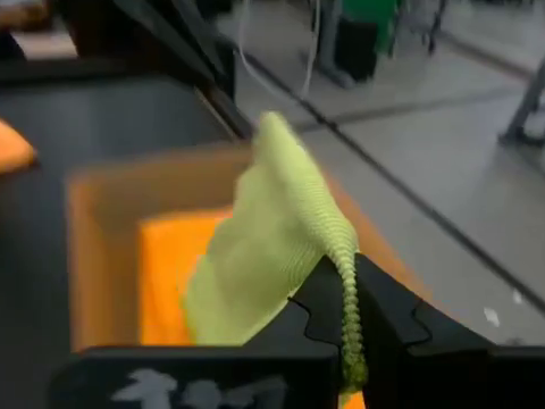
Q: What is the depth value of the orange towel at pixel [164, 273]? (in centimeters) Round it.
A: The depth is 24cm.
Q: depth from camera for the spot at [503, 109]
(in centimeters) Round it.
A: Its depth is about 259cm.
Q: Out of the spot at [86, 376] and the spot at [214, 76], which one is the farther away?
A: It would be the spot at [214, 76].
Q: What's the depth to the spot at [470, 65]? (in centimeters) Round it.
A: Maybe 316cm.
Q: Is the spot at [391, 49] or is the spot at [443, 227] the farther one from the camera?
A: The spot at [391, 49], by depth.
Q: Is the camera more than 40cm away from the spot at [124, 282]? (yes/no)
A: no
